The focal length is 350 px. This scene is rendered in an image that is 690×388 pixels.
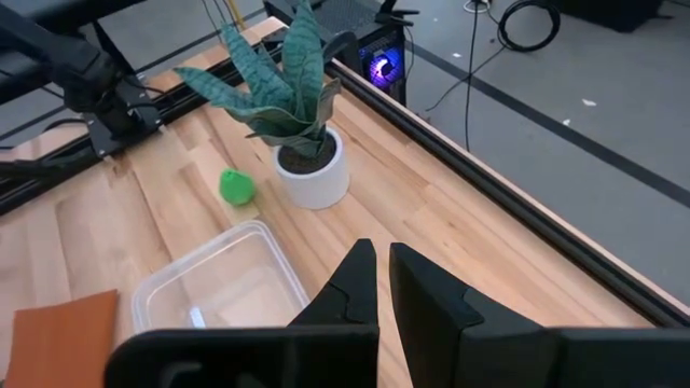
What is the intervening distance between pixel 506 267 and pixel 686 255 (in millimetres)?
1176

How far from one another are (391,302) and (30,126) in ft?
8.497

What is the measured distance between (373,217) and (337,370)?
1.442ft

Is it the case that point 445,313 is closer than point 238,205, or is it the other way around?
point 445,313

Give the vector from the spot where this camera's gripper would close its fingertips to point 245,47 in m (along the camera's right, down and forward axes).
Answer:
(-0.112, -0.175, 0.255)

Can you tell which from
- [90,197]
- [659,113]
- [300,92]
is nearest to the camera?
[300,92]

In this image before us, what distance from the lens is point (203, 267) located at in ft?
1.535

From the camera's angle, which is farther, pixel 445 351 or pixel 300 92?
pixel 300 92

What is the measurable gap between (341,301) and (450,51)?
2136mm

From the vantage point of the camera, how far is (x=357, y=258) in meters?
0.090

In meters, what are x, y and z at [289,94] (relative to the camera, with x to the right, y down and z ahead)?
(-0.062, -0.120, 0.404)

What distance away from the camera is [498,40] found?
6.320 feet

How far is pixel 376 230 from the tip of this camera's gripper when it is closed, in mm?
356

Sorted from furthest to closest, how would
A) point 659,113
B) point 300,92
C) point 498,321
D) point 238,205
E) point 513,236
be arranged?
point 659,113
point 238,205
point 513,236
point 300,92
point 498,321

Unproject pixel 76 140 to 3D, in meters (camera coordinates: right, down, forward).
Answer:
(-0.504, -0.109, 0.655)

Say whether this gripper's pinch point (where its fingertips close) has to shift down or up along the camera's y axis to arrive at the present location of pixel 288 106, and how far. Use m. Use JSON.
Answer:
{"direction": "up", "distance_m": 0.126}

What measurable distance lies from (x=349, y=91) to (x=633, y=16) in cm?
195.0

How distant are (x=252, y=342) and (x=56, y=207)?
72.5 cm

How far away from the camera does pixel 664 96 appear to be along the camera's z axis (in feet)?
4.949

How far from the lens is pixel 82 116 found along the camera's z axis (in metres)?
0.720

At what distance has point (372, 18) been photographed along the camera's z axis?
1.120 m

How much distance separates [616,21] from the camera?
1796 millimetres

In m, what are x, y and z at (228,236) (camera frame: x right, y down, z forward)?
(-0.136, 0.045, 0.414)

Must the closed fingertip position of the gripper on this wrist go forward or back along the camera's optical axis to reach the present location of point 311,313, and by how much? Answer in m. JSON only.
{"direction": "back", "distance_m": 0.046}

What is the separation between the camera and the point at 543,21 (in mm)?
1946

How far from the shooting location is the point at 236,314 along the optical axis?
1.386 feet

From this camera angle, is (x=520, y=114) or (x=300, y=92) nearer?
(x=300, y=92)
